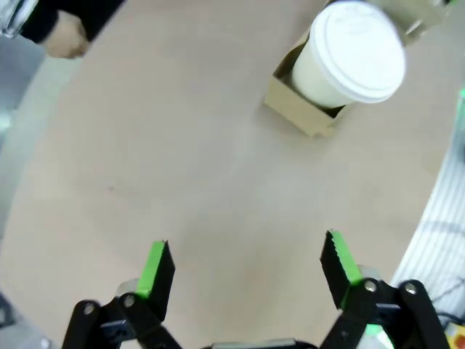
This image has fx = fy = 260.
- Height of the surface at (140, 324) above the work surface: 0.262 m
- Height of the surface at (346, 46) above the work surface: 0.182 m
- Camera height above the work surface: 0.344 m
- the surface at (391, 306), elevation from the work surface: 0.258 m
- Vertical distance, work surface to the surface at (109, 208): 0.000 m
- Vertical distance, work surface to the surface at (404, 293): 0.258 m
